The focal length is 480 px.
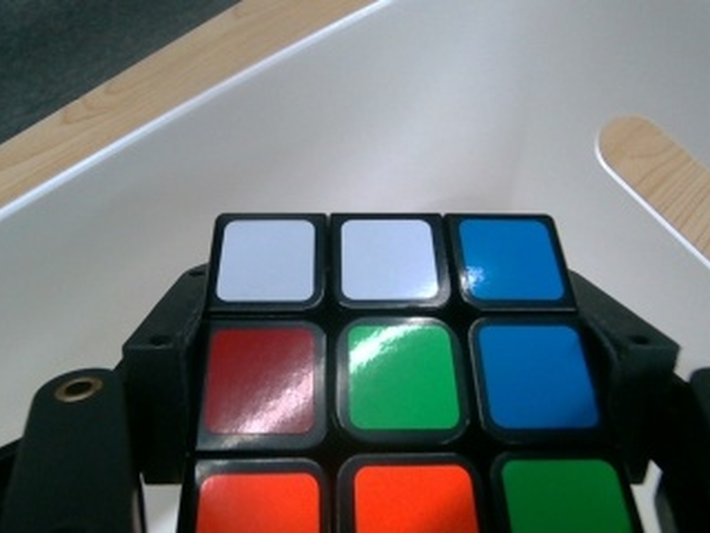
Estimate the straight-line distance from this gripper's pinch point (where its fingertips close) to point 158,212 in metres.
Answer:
0.06

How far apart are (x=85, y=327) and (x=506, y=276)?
0.11 metres

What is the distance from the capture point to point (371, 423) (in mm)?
71

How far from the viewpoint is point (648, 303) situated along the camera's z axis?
19.6 centimetres

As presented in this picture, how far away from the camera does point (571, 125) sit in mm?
177

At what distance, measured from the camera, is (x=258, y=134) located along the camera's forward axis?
0.12 meters

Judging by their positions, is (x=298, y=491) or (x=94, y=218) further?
(x=94, y=218)

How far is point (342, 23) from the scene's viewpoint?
0.11 m

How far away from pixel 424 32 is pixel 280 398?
108 mm

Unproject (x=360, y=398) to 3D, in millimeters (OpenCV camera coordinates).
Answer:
(1, 20, 73)

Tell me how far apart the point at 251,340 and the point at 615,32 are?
141 millimetres

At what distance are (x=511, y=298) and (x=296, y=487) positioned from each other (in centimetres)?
4.6

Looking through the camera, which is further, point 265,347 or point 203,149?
point 203,149

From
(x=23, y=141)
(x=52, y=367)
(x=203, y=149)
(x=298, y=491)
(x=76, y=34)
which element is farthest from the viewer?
(x=76, y=34)

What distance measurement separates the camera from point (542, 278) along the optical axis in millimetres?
86

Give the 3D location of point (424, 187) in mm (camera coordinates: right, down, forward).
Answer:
(32, -36, 222)

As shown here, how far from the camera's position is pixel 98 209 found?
10.3 cm

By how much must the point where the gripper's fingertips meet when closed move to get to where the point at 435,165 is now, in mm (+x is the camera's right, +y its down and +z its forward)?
(32, -51, 95)

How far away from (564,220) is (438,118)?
0.07m

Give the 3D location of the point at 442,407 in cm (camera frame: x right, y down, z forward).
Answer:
(1.3, 2.1, 7.3)

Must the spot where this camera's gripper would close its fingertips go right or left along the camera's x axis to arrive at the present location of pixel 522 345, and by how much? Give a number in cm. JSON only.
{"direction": "right", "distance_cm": 2.4}

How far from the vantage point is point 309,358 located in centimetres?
7.6

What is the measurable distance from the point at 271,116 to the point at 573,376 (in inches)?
3.48

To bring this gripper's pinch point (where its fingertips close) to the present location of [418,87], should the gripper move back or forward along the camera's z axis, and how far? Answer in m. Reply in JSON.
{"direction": "forward", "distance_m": 0.041}

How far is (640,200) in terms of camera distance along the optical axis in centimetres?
17.5

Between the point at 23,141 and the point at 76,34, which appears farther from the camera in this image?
the point at 76,34

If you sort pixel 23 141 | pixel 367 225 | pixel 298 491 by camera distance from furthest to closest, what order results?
pixel 23 141
pixel 367 225
pixel 298 491
